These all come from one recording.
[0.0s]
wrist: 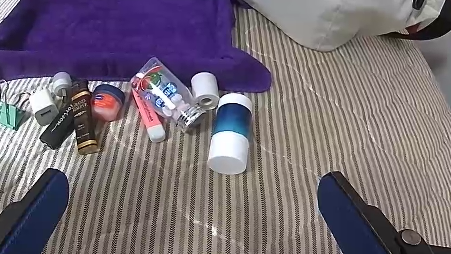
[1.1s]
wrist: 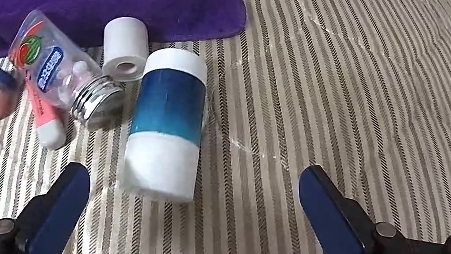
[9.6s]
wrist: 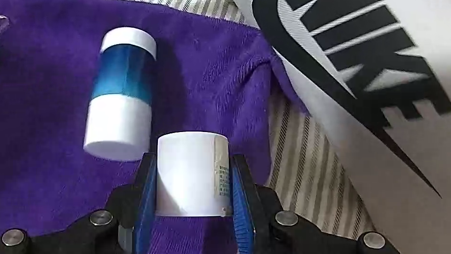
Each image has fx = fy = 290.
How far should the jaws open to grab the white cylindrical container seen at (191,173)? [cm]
A grasp on the white cylindrical container seen at (191,173) requires a jaw opening of about 2.6 centimetres.

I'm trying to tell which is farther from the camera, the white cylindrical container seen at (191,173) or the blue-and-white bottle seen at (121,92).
Given the white cylindrical container seen at (191,173) and the blue-and-white bottle seen at (121,92), the farther one from the lens is the blue-and-white bottle.

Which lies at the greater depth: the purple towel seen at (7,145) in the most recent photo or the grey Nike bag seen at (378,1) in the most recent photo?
Comparing the grey Nike bag seen at (378,1) in the most recent photo and the purple towel seen at (7,145) in the most recent photo, the more distant object is the purple towel.

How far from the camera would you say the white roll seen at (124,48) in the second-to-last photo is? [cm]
The range from the camera to the white roll seen at (124,48) in the second-to-last photo is 16.7 centimetres.

